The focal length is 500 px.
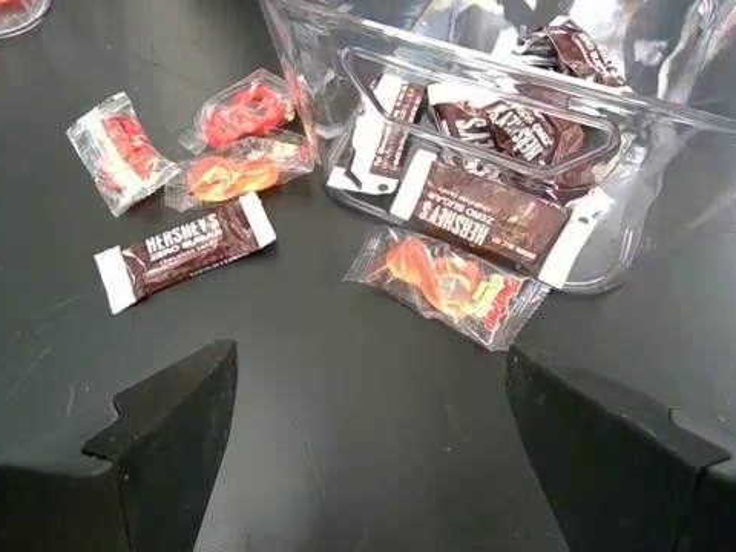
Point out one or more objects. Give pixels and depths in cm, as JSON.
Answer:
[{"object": "dark mini bar", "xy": [186, 252], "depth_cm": 21.5}]

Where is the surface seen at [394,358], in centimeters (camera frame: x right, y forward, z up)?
(1.0, 20.0, -3.3)

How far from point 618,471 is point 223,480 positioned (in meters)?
0.145

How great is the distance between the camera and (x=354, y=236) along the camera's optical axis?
0.228 metres

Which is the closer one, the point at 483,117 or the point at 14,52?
the point at 483,117

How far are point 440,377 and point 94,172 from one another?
0.198 m

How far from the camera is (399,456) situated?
183mm

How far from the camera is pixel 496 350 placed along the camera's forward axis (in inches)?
7.90

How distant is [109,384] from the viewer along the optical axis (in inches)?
7.70

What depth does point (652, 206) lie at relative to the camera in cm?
23.4

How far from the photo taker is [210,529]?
0.171 meters

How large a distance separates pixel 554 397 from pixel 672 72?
0.252 metres

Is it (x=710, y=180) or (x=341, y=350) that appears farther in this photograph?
(x=710, y=180)

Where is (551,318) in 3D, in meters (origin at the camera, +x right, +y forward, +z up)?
(0.074, 0.208, -0.017)

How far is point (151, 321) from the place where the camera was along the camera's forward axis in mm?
209

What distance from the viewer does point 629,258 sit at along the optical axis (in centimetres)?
21.9

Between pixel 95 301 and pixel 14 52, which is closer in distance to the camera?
pixel 95 301
